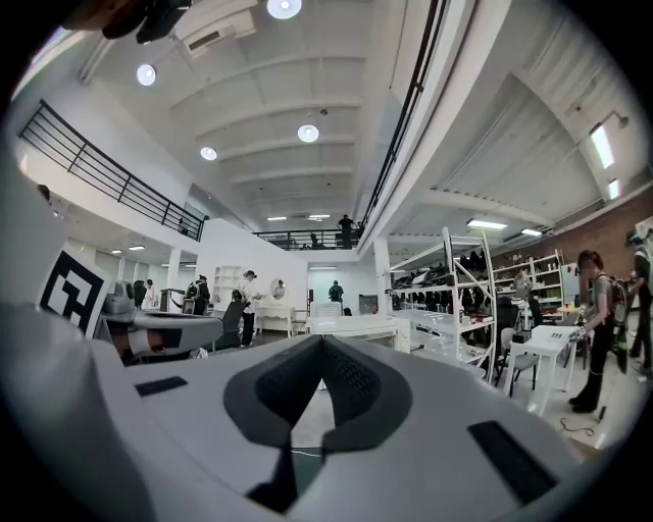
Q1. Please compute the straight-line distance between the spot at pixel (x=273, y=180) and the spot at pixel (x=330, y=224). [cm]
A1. 365.8 centimeters

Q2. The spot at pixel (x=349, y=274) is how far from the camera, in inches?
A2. 244.1 inches

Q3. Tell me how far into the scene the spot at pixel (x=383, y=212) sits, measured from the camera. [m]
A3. 2.730 meters

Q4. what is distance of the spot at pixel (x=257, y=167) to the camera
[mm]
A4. 5261 millimeters

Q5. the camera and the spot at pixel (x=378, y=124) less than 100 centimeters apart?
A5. nope

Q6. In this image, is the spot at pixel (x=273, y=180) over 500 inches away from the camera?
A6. nope

